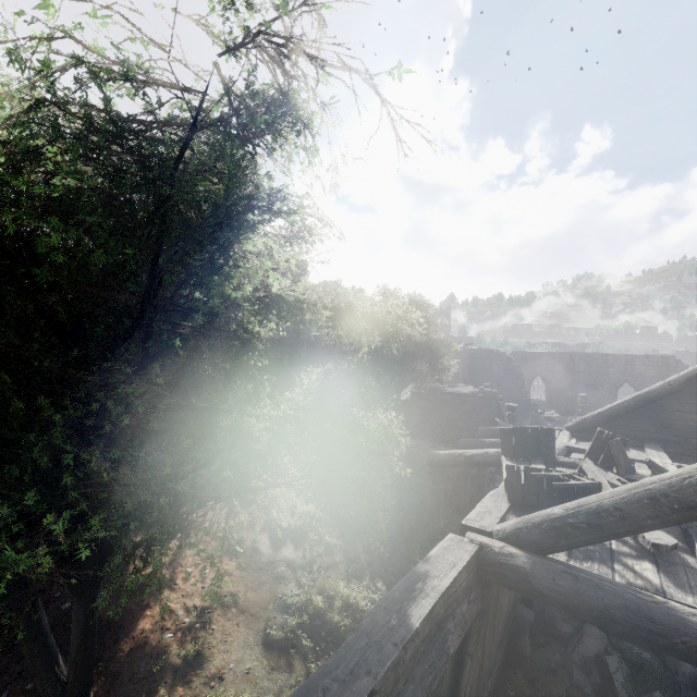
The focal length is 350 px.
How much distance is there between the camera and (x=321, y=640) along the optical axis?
5.93m

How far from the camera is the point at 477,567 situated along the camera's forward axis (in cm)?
398

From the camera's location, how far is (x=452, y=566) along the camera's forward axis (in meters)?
3.61

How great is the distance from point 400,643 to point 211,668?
171 inches

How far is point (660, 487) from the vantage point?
3324mm

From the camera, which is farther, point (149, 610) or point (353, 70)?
point (149, 610)

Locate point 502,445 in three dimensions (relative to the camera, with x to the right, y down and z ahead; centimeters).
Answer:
(332, 210, 751)

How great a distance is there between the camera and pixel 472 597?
3822 mm

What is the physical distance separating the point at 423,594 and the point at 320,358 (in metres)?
22.8

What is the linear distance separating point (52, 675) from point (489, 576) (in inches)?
190

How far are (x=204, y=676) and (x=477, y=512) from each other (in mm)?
4510

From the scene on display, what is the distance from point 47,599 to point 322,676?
5911 mm

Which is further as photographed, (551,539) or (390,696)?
(551,539)

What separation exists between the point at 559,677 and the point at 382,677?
21.3ft

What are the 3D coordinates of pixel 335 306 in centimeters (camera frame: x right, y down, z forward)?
(-14, -47, 394)

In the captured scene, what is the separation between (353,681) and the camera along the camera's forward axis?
224 cm

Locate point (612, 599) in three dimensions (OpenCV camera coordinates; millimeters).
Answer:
(2506, 2382, 3307)

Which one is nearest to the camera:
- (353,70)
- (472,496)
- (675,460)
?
(353,70)

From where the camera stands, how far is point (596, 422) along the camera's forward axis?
1104 centimetres

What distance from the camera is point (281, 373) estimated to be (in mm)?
20688

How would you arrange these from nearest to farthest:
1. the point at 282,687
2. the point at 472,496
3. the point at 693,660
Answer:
the point at 693,660, the point at 282,687, the point at 472,496

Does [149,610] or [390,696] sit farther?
[149,610]

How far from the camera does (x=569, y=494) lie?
499 cm
